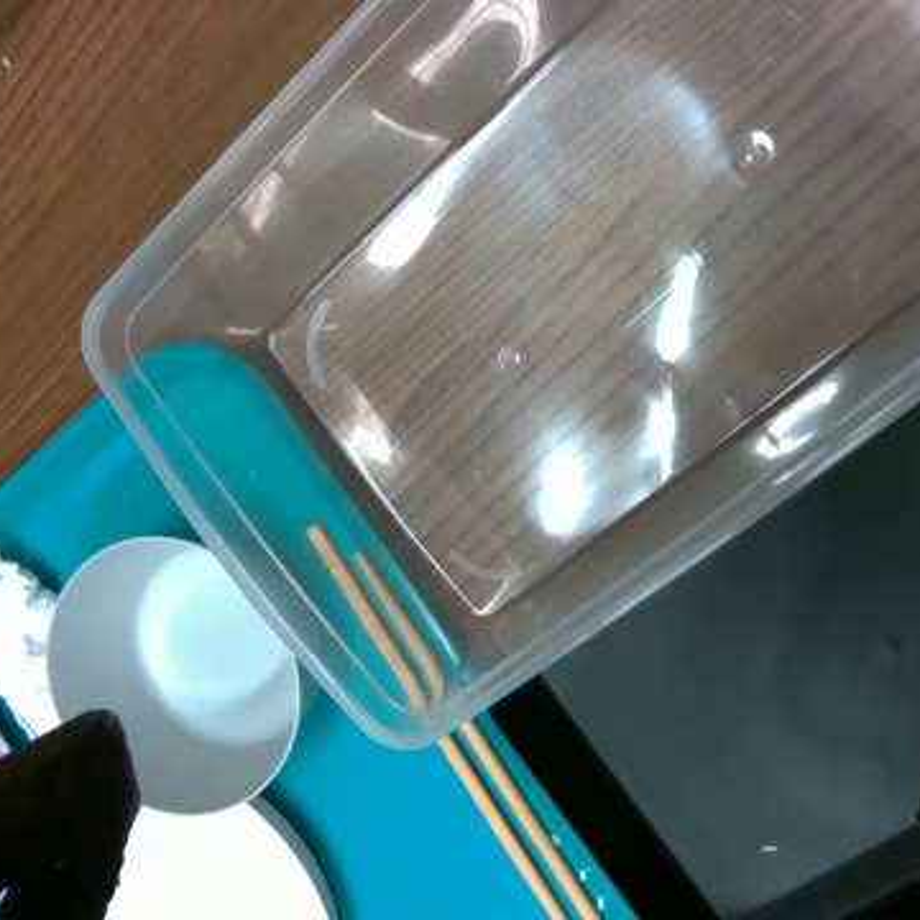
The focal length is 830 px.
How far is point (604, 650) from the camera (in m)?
0.344
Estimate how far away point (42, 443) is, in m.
0.403
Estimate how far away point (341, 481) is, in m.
0.359
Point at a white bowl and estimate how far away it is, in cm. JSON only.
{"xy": [169, 655], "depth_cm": 37.9}
